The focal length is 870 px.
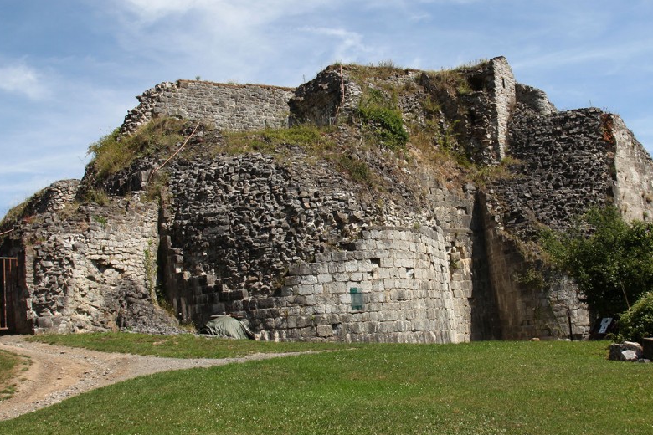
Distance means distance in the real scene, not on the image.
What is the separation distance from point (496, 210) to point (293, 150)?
7265mm

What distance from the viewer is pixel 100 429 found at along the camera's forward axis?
494 inches

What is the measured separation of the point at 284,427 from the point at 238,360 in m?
6.40

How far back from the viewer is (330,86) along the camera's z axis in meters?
29.4

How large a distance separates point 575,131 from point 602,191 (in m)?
2.61

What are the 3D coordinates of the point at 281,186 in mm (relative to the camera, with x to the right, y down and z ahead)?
(-1247, -856, 24481)

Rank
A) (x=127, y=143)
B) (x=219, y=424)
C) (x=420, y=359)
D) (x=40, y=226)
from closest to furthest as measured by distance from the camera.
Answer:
(x=219, y=424), (x=420, y=359), (x=40, y=226), (x=127, y=143)

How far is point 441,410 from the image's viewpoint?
12.5 meters

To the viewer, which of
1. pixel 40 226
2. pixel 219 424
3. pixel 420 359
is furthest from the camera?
pixel 40 226

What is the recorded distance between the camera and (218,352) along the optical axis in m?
19.8

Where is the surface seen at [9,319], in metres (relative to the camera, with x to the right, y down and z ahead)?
(-8.17, 2.64, 22.89)

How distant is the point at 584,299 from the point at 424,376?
11.2m

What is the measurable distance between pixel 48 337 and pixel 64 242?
102 inches

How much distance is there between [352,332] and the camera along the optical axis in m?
22.9

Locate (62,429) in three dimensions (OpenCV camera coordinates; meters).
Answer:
(-3.81, 3.06, 12.79)

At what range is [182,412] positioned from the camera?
13146mm

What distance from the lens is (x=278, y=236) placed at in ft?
77.8

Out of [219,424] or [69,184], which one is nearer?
[219,424]

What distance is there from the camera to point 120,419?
13.0 m

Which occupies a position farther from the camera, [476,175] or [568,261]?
[476,175]

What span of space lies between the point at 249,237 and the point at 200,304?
7.52 feet

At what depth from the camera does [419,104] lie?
30.3m

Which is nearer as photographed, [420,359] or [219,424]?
[219,424]
